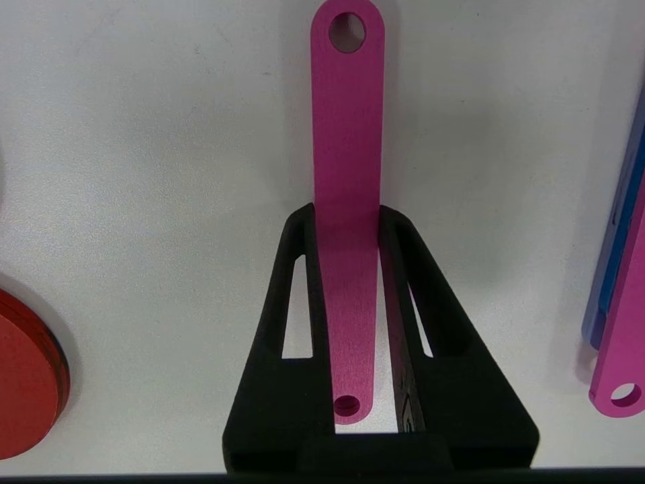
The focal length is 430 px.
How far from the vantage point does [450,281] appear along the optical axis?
0.447ft

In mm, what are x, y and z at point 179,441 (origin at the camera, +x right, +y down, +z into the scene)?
(-53, 74, 159)

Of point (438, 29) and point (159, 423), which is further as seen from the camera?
point (159, 423)

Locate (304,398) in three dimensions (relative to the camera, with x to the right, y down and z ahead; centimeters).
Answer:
(-0.3, 2.6, 7.2)

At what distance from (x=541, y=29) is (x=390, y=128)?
4.4cm

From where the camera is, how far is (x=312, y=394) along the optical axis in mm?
73

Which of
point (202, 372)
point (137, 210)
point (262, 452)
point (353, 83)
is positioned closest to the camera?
point (262, 452)

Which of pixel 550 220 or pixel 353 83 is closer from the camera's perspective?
pixel 353 83

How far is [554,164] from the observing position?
4.79 inches

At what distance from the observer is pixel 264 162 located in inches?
4.73

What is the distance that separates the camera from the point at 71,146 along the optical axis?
11.7 centimetres

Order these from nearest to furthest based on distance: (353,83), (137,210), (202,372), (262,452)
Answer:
(262,452) → (353,83) → (137,210) → (202,372)

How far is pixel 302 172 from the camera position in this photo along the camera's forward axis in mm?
121

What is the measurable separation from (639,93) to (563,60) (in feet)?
0.077

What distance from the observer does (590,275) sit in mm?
136

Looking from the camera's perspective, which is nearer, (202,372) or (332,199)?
(332,199)

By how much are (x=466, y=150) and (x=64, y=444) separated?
0.173 meters

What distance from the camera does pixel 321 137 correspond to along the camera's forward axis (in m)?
0.104

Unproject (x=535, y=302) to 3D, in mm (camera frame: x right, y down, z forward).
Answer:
(68, 19, 139)

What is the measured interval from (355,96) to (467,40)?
3.5 cm

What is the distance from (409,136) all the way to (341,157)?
24 millimetres

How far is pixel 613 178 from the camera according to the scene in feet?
0.405

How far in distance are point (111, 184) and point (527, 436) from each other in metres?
0.116
